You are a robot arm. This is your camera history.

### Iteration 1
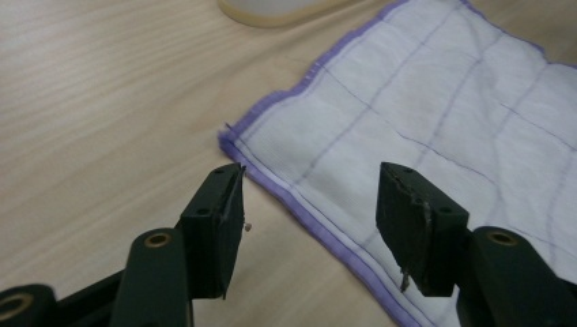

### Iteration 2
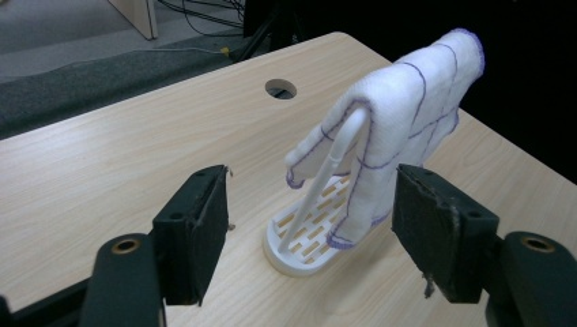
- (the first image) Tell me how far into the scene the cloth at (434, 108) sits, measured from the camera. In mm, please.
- 198 mm
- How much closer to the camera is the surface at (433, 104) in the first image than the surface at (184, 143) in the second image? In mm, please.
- 147 mm
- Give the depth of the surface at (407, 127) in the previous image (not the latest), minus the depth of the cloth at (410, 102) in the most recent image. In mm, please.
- 41 mm
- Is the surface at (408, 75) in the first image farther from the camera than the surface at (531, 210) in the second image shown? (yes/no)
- no
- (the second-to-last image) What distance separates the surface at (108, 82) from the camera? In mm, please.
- 171 mm
